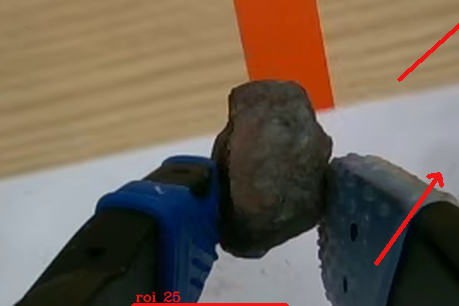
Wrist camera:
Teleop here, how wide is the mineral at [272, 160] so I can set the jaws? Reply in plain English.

2.2cm wide.

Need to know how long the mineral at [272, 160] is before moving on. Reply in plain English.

My estimate is 3.5cm.

